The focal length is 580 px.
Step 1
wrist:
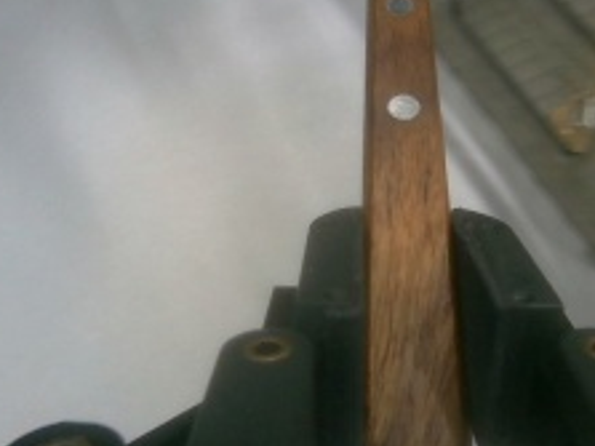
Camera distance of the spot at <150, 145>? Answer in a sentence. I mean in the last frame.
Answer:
The scene depth at the spot at <150, 145> is 10.1 in.
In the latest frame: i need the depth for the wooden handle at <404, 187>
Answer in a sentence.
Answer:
The distance between the lens and the wooden handle at <404, 187> is 3.3 in.
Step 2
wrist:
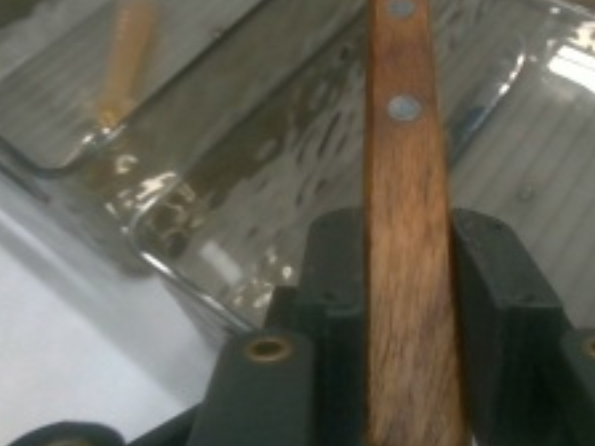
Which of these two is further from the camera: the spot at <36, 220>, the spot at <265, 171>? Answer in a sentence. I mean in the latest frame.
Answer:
For the spot at <36, 220> versus the spot at <265, 171>, the deeper object is the spot at <36, 220>.
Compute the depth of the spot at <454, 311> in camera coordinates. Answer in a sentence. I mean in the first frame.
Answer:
The range from the camera to the spot at <454, 311> is 3.2 in.
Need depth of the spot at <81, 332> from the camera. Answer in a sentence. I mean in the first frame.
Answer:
The spot at <81, 332> has a depth from the camera of 8.7 in.
